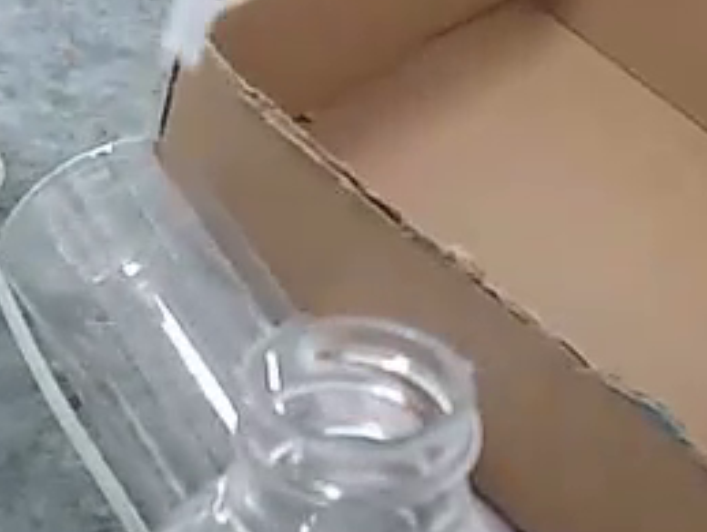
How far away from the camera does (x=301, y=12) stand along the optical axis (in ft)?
0.933

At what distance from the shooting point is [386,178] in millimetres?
312

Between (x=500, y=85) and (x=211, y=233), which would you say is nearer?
(x=211, y=233)

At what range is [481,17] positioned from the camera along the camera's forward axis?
0.365 m

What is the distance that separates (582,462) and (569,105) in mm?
140

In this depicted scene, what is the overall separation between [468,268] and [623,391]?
3.7 cm

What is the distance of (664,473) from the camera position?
0.229 m

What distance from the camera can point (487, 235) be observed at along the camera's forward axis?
310 millimetres

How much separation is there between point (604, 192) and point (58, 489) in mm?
172

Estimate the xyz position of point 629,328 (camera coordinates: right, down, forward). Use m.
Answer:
(0.068, 0.016, 0.304)

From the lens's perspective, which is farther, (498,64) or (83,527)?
(498,64)

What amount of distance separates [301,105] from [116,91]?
0.047 meters

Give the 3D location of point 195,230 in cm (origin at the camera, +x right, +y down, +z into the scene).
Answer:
(-3.4, -0.8, 26.1)

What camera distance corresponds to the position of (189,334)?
0.800 feet

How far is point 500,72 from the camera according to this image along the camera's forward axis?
352mm

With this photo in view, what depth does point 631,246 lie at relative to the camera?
1.060 feet

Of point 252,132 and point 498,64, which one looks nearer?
point 252,132

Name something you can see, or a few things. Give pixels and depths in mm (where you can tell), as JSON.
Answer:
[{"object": "upright clear plastic bottle", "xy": [345, 467]}, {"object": "brown cardboard box", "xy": [648, 192], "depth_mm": 339}]
